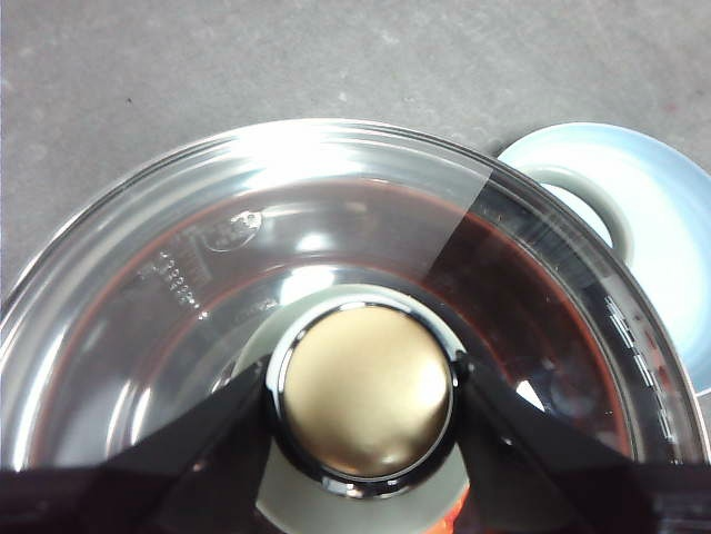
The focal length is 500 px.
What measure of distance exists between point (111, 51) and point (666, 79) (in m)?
0.457

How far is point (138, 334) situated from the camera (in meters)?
0.204

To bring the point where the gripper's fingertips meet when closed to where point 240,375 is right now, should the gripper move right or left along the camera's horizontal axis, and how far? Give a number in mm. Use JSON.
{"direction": "left", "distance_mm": 29}

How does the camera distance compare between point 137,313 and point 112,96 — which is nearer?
point 137,313

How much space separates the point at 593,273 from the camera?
0.203 m

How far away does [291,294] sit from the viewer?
9.06 inches

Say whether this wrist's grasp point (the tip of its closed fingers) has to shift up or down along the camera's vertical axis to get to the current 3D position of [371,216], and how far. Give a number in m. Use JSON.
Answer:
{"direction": "up", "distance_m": 0.053}

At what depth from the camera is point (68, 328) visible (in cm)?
18.1

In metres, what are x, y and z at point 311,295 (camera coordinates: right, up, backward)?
(-0.013, -0.007, -0.129)

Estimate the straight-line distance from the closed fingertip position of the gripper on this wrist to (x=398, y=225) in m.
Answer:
0.117

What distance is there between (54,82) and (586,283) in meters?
0.386

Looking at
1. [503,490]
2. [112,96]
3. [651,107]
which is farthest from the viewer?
[651,107]

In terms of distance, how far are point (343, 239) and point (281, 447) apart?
0.134 metres

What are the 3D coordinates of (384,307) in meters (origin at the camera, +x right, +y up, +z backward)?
(0.005, -0.009, -0.113)

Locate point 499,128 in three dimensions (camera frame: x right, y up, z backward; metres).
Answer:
(0.107, 0.109, -0.398)

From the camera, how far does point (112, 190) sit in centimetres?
19.2

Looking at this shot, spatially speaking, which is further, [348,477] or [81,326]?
[81,326]

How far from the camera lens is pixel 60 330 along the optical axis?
17.9 centimetres

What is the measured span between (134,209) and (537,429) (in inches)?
6.50

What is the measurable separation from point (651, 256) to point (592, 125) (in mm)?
107

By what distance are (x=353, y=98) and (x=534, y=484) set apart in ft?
1.174

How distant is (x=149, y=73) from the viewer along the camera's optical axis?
38.4cm

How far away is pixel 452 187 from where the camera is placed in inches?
8.66

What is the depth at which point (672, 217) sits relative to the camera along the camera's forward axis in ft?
1.247

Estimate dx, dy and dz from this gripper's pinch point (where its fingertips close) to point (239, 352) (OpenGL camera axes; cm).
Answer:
(-5.6, -0.8, -10.2)

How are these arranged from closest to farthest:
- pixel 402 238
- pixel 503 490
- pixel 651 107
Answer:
pixel 503 490, pixel 402 238, pixel 651 107
